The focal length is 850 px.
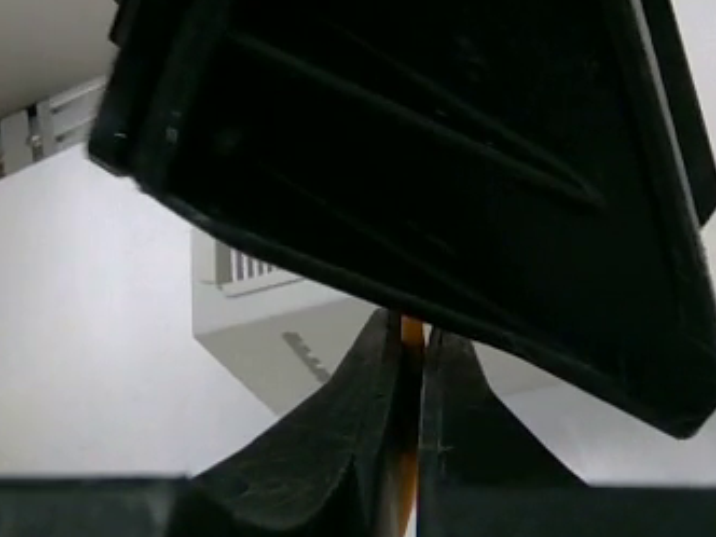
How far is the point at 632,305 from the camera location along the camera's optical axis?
106mm

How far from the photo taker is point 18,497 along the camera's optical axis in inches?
1.39

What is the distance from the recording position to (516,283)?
0.109 m

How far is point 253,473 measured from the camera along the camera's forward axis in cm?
8.0

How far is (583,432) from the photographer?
1.283ft

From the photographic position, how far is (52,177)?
575 mm

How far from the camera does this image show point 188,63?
94mm

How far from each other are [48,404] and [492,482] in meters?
0.450

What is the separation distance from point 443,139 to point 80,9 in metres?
0.583

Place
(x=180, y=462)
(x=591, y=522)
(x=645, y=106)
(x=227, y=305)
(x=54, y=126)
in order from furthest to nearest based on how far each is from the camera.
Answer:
1. (x=54, y=126)
2. (x=180, y=462)
3. (x=227, y=305)
4. (x=645, y=106)
5. (x=591, y=522)

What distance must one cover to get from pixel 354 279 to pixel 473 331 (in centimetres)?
1.7

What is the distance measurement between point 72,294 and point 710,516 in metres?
0.520

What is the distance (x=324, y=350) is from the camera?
0.345m

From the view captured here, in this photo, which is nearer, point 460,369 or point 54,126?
point 460,369

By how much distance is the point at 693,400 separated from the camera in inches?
4.32

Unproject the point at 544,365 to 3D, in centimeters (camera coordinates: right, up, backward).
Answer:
(2.5, -1.3, -11.2)

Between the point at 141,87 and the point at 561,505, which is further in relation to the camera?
the point at 141,87

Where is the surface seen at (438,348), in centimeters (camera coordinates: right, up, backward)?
(1.2, -1.1, -12.2)

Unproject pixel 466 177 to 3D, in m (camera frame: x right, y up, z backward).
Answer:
(0.014, 0.011, -0.103)

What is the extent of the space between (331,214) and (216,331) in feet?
0.729

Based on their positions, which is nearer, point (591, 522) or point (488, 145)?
point (591, 522)

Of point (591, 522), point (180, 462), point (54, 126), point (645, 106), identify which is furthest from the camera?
point (54, 126)
